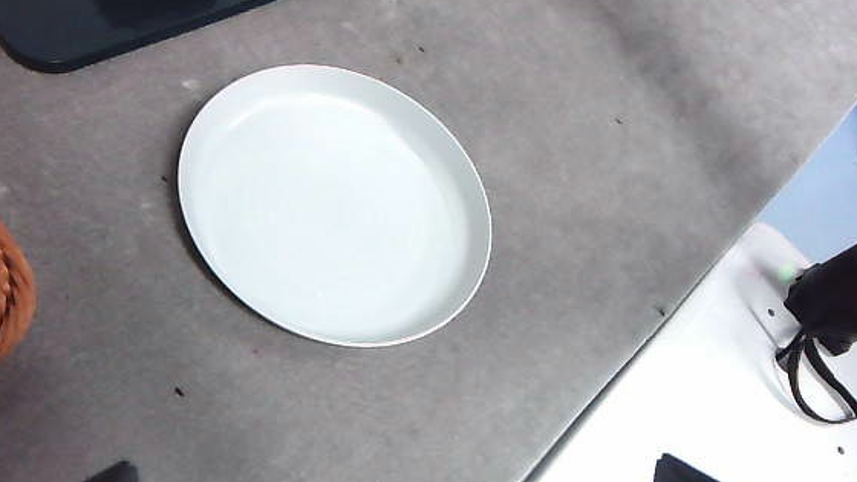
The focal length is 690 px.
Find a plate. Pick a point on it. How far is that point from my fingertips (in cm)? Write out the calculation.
Where the fingertips would meet: at (404, 476), depth ≈ 12.3 cm
Plate: at (334, 202), depth ≈ 41.6 cm
Forward = object depth - fingertip depth = 41.6 - 12.3 = 29.3 cm
Right of the fingertips ≈ -4.0 cm
Down from the fingertips ≈ -9.4 cm
Straight-line distance = √(forward² + right² + down²) = √(29.3² + (-4.0)² + (-9.4)²) = 31.0 cm
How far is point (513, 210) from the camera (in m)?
0.471
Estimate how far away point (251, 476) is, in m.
0.339
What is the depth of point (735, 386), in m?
0.481
